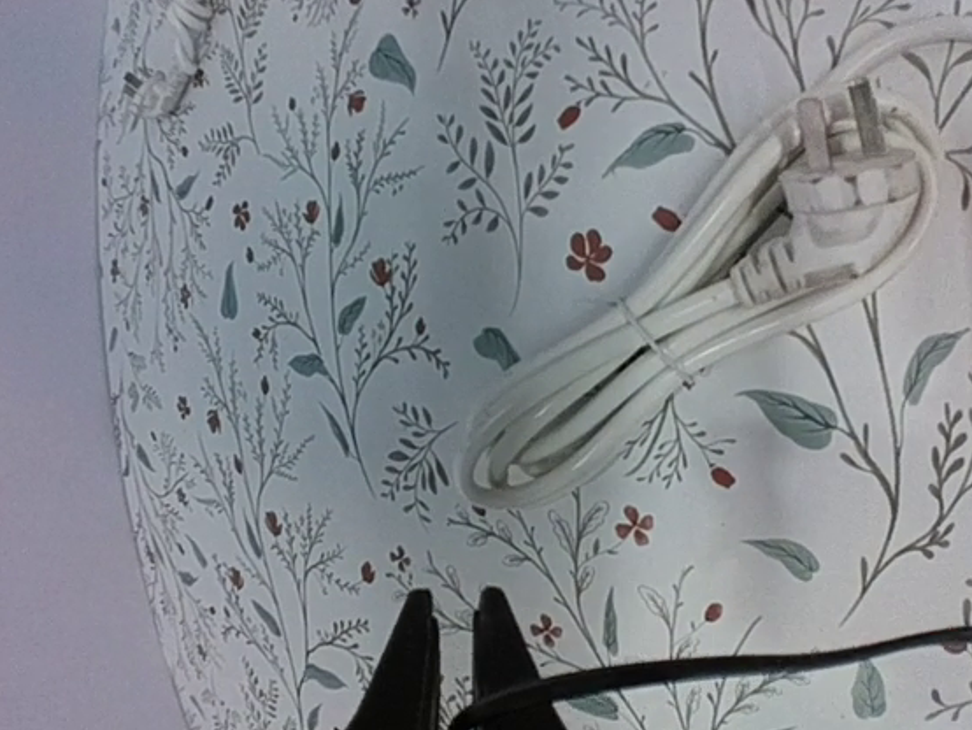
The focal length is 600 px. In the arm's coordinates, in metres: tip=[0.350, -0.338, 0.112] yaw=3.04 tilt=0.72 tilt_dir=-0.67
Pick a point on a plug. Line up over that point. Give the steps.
Plug: pixel (851, 200)
Spot straight below the gripper: (660, 451)
Offset right in the picture ≈ 0.056 m
Offset up in the picture ≈ 0.075 m
Picture right, in the arm's axes = (cos(yaw), sin(yaw)) = (cos(3.04), sin(3.04)) = (-0.995, 0.101)
Picture up, in the arm's axes = (-sin(yaw), cos(yaw)) = (-0.101, -0.995)
Move = offset right × picture right + offset up × picture up = 0.056 × (-0.995, 0.101) + 0.075 × (-0.101, -0.995) = (-0.063, -0.069) m
New position = tip + move = (0.350, -0.338) + (-0.063, -0.069) = (0.287, -0.407) m
Length of the move = √((-0.063)² + (-0.069)²) = 0.093 m
Lined up to begin with (within 0.02 m)? 0.093 ≥ 0.02, so no
